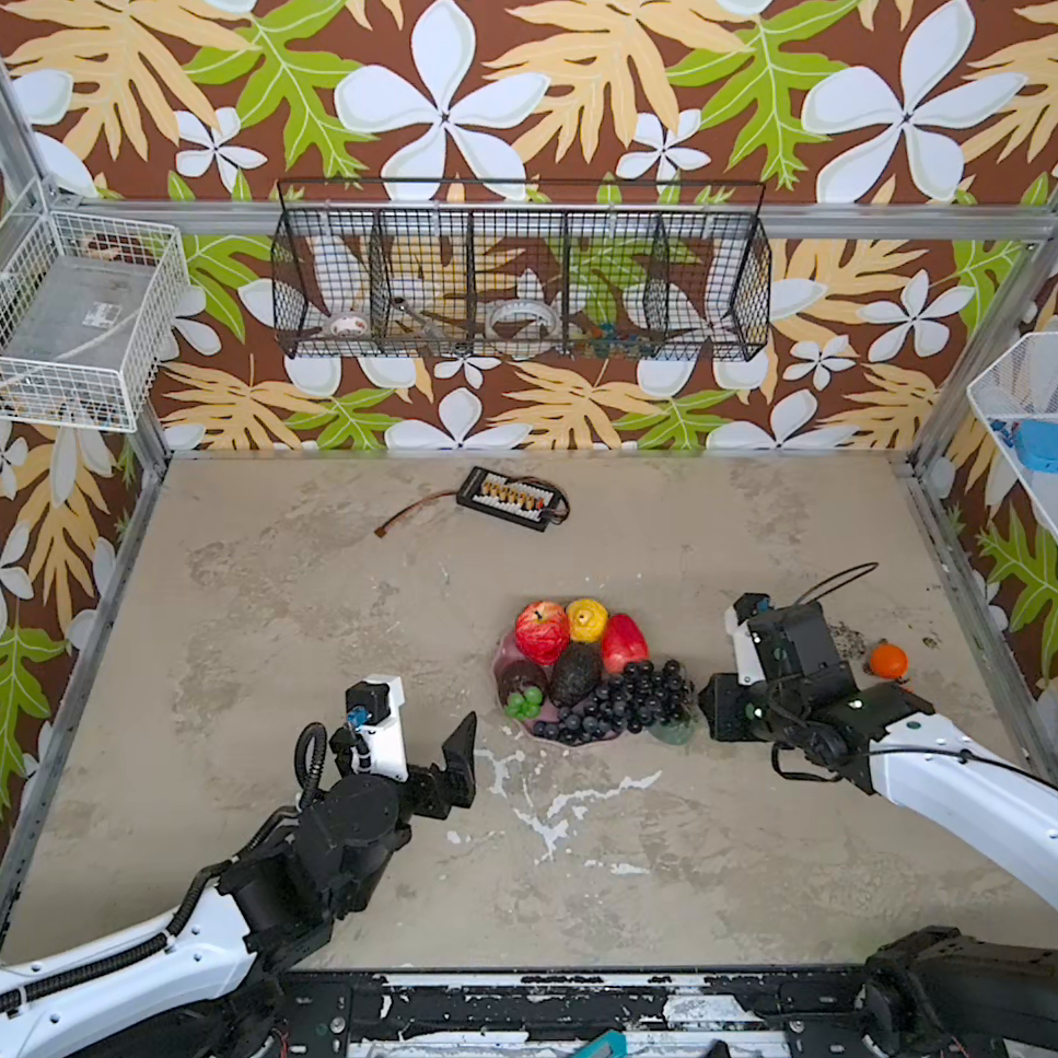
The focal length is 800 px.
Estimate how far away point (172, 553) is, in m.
1.113
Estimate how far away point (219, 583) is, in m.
1.081
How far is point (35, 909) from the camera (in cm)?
83.7
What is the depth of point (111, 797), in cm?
90.2
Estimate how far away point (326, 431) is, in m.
1.238
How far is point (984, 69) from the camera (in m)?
0.832
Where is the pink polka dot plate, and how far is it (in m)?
(524, 722), 0.926 m
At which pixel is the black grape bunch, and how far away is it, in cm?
(593, 719), 90.5 cm
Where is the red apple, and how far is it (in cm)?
(541, 631), 94.3 cm
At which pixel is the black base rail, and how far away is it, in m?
(304, 1020), 0.753 m
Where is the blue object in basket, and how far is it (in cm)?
(1047, 445), 87.3 cm
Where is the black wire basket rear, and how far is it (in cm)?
(476, 270), 98.5 cm
